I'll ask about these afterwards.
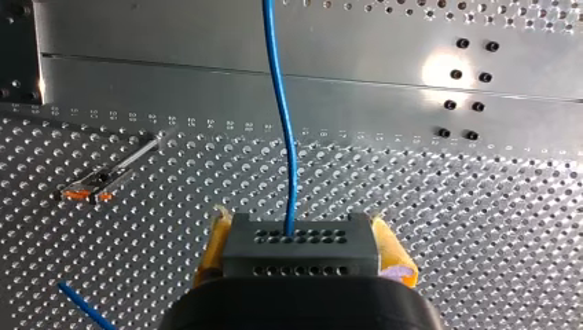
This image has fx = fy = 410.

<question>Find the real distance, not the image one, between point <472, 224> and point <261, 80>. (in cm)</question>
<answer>Approx. 28.7 centimetres.</answer>
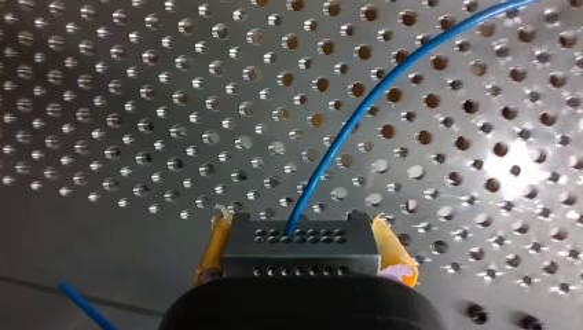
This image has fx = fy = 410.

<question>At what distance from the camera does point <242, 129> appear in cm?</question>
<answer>Approx. 24.2 centimetres.</answer>
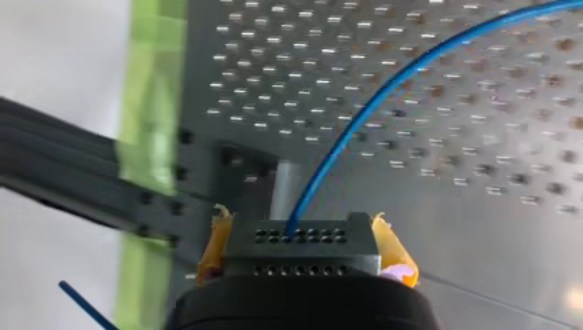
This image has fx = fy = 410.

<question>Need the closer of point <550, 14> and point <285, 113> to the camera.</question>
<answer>Point <550, 14>.</answer>
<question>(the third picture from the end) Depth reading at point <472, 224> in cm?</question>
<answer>Approx. 47.6 centimetres.</answer>
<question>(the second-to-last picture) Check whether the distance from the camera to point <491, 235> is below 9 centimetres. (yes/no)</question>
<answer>No.</answer>
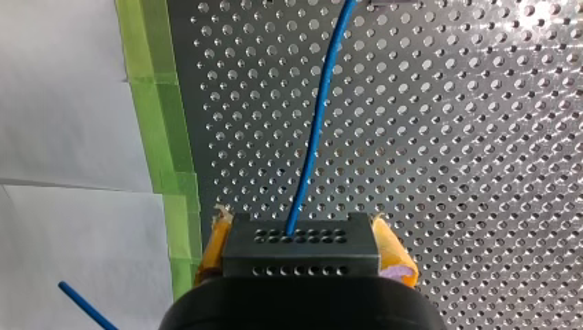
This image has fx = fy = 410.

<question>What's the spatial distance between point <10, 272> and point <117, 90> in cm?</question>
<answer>Approx. 31.3 centimetres.</answer>
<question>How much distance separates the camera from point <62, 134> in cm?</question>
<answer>Approx. 44.6 centimetres.</answer>
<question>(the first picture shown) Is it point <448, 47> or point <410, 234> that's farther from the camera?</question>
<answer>Point <410, 234>.</answer>
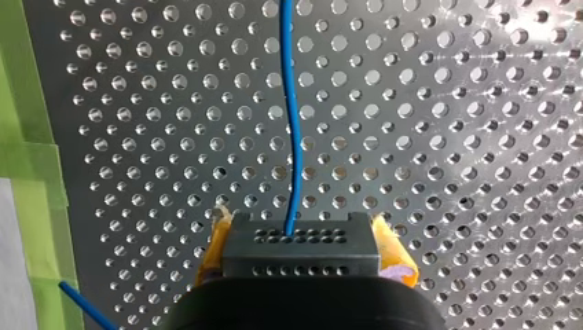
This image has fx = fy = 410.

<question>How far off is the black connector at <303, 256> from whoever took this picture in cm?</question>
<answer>Approx. 10.5 centimetres.</answer>
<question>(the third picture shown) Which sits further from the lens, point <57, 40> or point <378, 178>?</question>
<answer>Point <57, 40>.</answer>
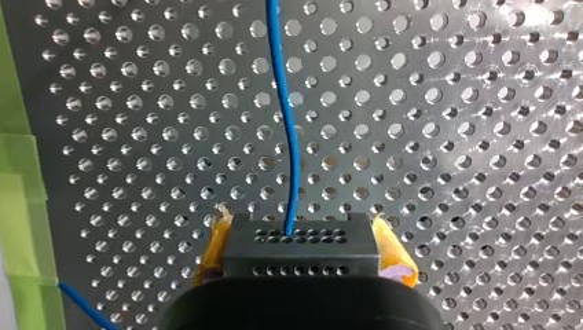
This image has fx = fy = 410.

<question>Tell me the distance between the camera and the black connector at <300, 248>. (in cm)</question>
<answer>Approx. 11.0 centimetres.</answer>
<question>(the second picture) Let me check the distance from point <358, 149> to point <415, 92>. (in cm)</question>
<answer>Approx. 4.3 centimetres.</answer>
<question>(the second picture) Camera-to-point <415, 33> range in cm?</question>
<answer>Approx. 22.1 centimetres.</answer>
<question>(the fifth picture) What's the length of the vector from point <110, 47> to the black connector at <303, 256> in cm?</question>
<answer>Approx. 21.8 centimetres.</answer>
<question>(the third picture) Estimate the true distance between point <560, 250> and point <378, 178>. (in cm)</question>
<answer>Approx. 11.6 centimetres.</answer>
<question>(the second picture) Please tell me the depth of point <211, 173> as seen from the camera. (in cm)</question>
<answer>Approx. 24.9 centimetres.</answer>
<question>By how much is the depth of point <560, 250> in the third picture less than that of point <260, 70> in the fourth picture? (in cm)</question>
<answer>14.1 centimetres.</answer>
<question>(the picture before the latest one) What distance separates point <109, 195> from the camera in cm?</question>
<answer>Approx. 29.3 centimetres.</answer>
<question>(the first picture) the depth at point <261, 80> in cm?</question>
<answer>Approx. 42.2 centimetres.</answer>
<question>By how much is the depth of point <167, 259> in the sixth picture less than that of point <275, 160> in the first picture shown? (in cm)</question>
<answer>15.9 centimetres.</answer>
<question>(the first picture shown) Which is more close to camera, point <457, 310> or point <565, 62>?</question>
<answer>Point <565, 62>.</answer>
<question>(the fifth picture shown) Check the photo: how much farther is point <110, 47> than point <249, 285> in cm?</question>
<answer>Approx. 17.7 centimetres.</answer>
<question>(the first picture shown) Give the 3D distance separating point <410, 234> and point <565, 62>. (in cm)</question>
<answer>Approx. 23.8 centimetres.</answer>
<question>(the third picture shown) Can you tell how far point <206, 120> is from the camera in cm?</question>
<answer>Approx. 31.6 centimetres.</answer>
